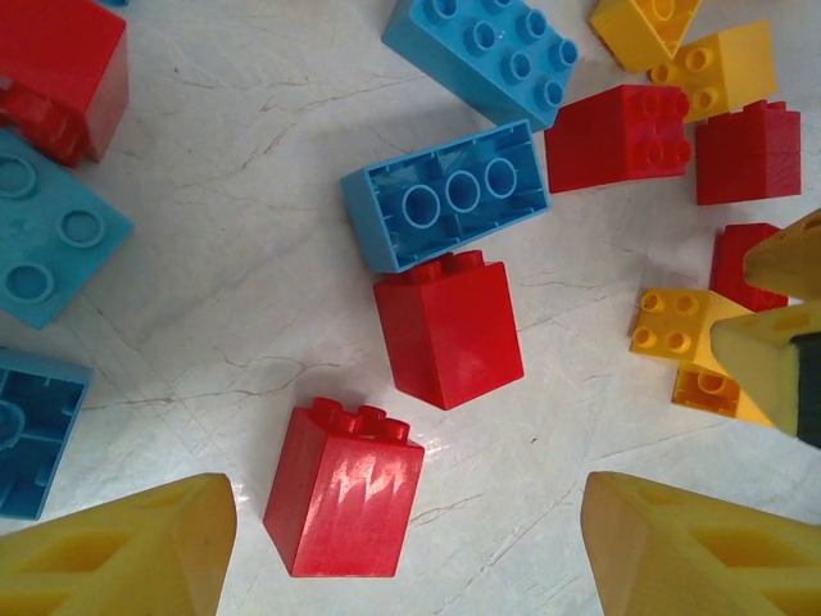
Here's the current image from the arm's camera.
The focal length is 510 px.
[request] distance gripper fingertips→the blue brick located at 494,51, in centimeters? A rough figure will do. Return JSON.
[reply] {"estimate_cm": 14}
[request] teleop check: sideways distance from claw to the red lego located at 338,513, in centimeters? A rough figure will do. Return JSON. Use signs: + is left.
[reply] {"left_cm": 2}
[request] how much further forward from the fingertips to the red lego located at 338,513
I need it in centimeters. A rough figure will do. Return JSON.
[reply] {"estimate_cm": 3}
